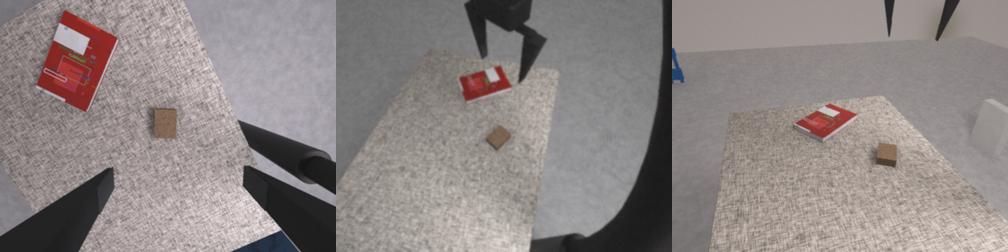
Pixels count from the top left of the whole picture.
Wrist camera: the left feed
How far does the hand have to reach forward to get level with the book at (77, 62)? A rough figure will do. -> Roughly 12 inches ahead of the tips.
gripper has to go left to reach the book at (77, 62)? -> Yes
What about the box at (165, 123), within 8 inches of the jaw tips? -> No
